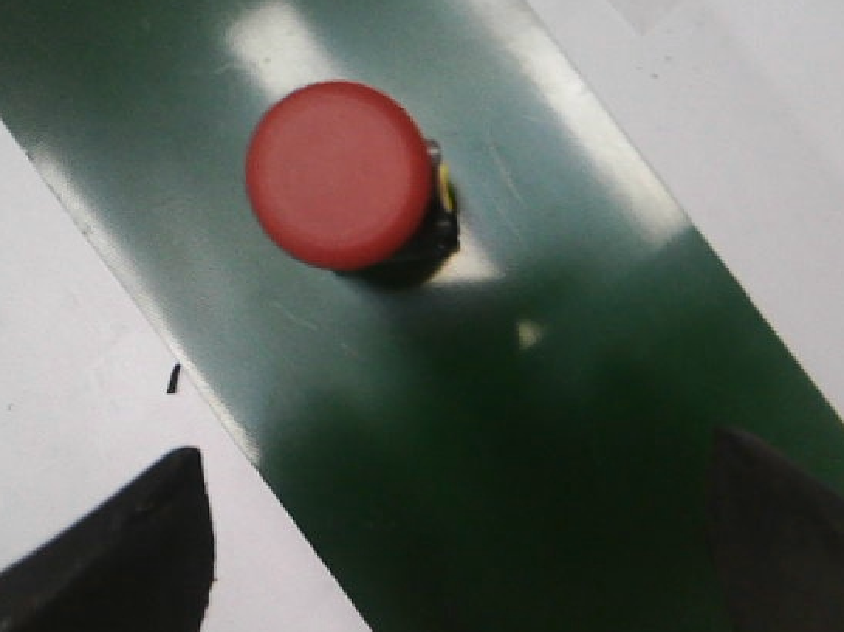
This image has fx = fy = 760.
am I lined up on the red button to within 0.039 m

No

